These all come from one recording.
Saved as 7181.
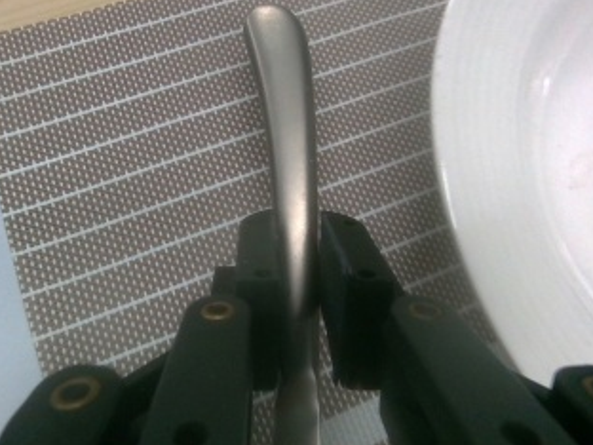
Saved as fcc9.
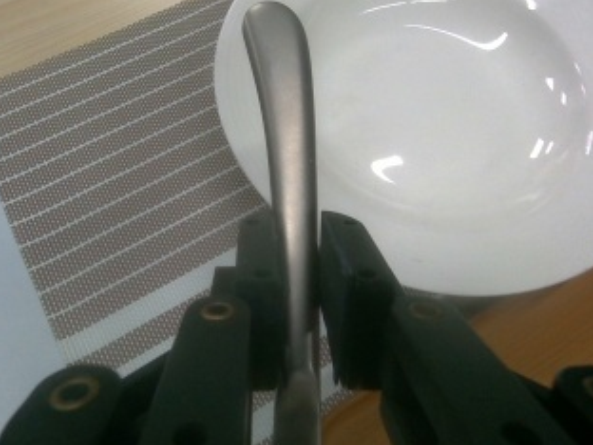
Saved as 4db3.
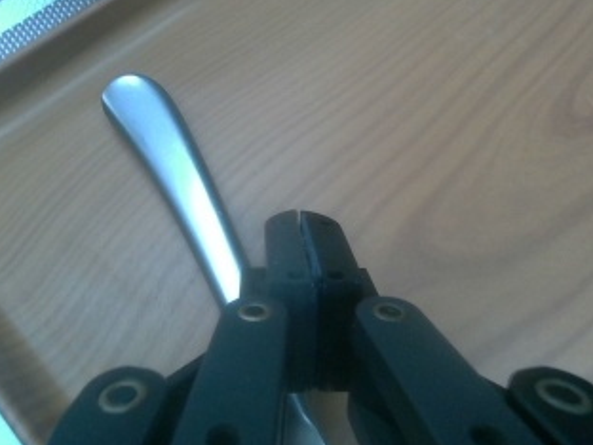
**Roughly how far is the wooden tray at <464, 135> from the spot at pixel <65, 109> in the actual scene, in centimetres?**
About 12.4 centimeters.

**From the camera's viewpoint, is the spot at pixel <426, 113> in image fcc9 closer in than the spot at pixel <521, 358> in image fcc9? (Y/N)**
N.

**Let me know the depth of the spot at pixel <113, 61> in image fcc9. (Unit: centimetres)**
About 22.3 centimeters.

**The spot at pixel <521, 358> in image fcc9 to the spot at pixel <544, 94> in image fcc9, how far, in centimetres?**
About 13.4 centimeters.

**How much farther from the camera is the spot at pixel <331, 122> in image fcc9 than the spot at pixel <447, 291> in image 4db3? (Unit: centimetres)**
9.5 centimeters.

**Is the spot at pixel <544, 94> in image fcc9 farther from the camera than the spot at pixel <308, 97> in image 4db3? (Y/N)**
Y.

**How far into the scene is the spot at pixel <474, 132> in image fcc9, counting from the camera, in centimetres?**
About 22.3 centimeters.

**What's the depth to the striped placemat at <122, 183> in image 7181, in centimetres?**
About 12.2 centimeters.

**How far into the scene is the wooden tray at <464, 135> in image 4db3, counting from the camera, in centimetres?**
About 13.5 centimeters.

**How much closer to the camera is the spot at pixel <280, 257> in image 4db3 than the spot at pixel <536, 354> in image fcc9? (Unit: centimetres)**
10.8 centimeters.

